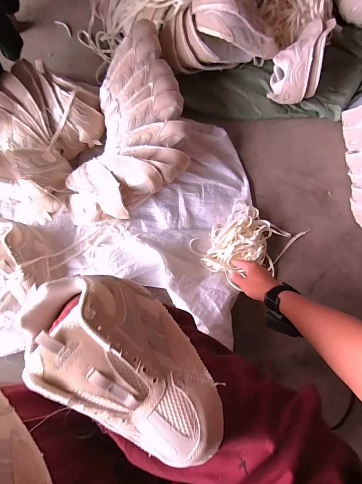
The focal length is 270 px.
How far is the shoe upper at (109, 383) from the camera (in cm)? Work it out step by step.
Edges: (21, 314), (223, 426)
Real size ≈ 24.2 cm
Apparent size = √((223 - 21)² + (426 - 314)²) = 231 px
Depth = focal length × real size / apparent size = 270 × 24.2 / 231 = 28.3 cm
